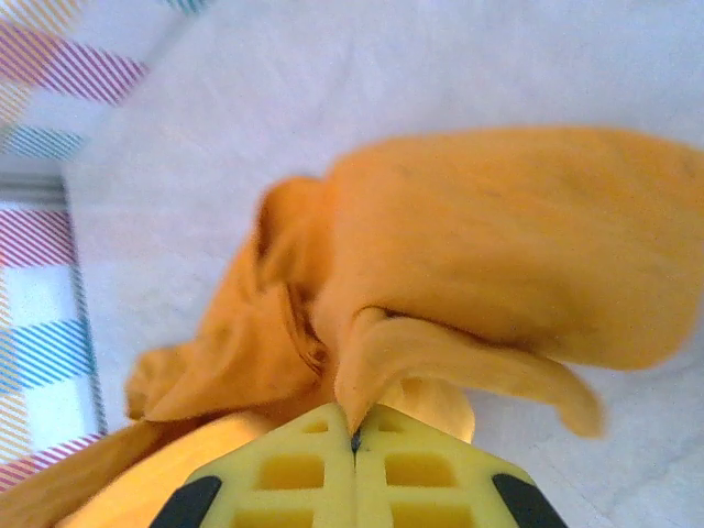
I want to know how far the spot at (72,380) is from the camera. Report lengths in mm. Tell me briefly.
About 635 mm.
Compute the depth of the spot at (604,218) in camera coordinates. Report lengths in mm. Tell me briefly.
Approximately 186 mm.
From where this photo was taken, how far away is the spot at (312,150)? Report lengths in mm. Answer in a sentence.
That's 308 mm.
